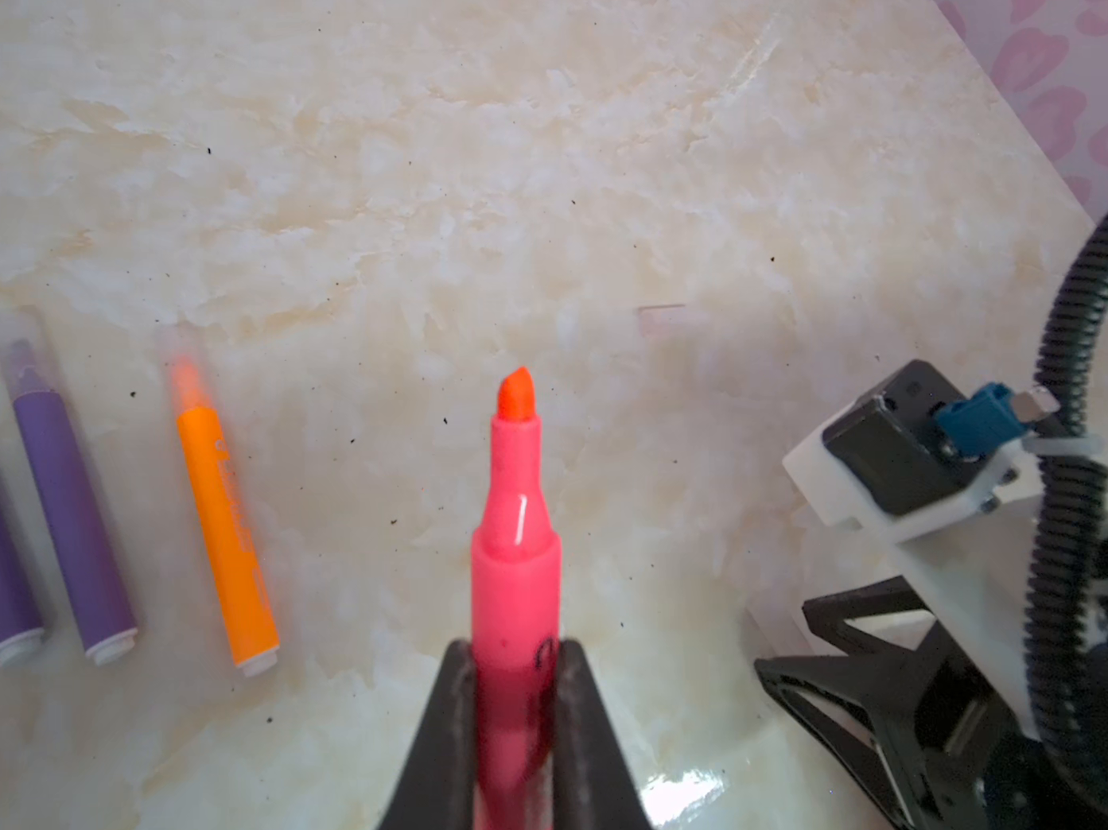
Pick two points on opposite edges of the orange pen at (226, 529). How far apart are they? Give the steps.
Real size ≈ 13.2 cm
Edge pixels: (180, 345), (261, 670)
Size in pixels = √((261 − 180)² + (670 − 345)²) = 335 px
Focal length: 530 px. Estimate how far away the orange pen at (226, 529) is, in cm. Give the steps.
Distance from the camera = focal length × real size / size in pixels = 530 × 13.2 / 335 = 20.9 cm
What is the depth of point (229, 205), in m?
0.267
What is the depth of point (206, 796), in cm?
18.5
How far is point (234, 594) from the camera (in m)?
0.198
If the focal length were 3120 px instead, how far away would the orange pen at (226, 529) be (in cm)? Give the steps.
Distance from the camera = focal length × real size / size in pixels = 3120 × 13.2 / 335 = 122.9 cm
